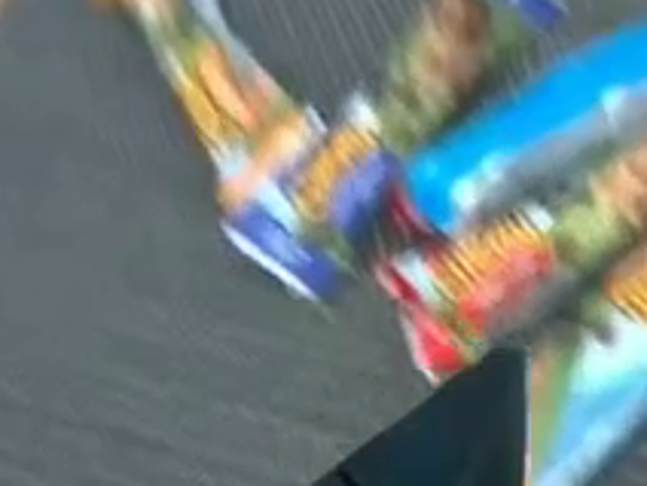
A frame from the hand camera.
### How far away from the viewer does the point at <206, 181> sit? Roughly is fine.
about 35 cm

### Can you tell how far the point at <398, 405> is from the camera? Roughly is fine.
about 30 cm

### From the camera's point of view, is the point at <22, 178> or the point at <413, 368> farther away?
the point at <22, 178>

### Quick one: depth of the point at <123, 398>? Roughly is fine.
about 32 cm

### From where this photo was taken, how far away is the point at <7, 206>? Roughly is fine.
about 36 cm

